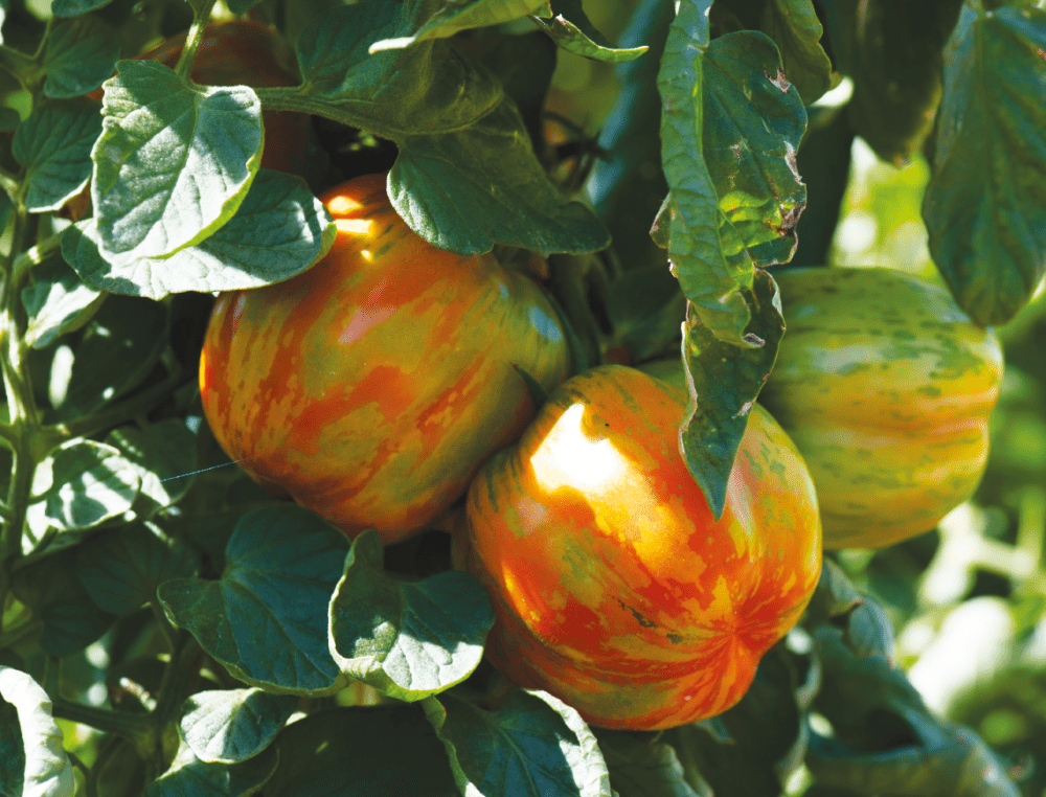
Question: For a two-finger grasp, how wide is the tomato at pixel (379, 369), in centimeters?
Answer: About 6.9 cm, judging by the image.

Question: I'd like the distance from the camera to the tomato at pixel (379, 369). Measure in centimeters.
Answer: The tomato at pixel (379, 369) sits about 26.3 cm away.

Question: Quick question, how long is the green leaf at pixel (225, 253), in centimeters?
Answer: It's 4.6 cm long.

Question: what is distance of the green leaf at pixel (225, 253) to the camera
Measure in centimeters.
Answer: It's about 24.0 cm away.

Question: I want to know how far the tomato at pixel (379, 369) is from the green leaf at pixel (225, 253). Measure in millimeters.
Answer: My estimate is 40 mm.

